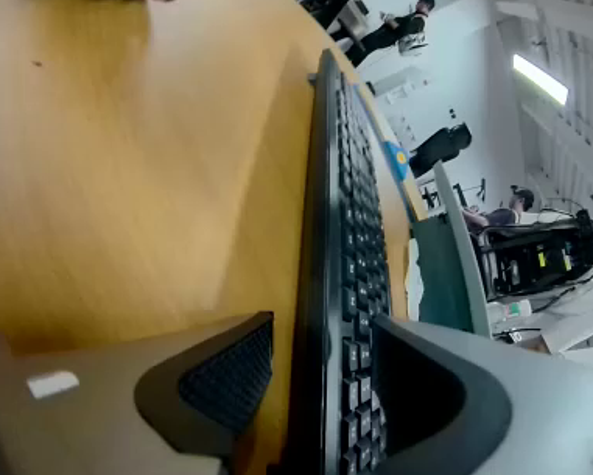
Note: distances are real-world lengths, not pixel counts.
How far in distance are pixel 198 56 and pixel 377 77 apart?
3.00 meters

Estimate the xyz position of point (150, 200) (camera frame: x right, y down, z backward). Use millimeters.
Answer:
(-63, -15, -93)

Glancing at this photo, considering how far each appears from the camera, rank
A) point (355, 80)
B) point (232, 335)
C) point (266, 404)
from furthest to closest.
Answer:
point (355, 80), point (266, 404), point (232, 335)

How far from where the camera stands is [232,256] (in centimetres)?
11.8

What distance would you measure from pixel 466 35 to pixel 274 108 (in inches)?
119.76

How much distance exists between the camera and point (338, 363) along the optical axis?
4.33 inches

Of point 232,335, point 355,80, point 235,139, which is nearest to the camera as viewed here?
point 232,335

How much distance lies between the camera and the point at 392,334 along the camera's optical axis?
0.254 ft

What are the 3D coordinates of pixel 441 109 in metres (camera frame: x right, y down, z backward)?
(1.846, -1.632, -2.394)

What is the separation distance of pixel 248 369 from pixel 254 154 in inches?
4.86

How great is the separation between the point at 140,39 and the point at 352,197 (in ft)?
0.54

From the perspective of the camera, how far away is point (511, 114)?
6.697 ft

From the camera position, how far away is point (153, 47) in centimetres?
10.4

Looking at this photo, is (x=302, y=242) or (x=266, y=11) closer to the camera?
(x=302, y=242)

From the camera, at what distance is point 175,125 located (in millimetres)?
109

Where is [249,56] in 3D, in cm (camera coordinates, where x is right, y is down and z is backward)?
(-4.7, -16.0, -17.5)

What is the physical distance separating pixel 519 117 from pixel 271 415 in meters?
3.85

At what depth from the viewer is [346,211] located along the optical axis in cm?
14.0

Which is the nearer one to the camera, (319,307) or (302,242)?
(319,307)

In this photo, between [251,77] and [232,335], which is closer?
[232,335]

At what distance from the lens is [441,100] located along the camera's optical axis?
90.23 inches

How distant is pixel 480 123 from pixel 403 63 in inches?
53.16

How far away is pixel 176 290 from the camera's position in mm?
93
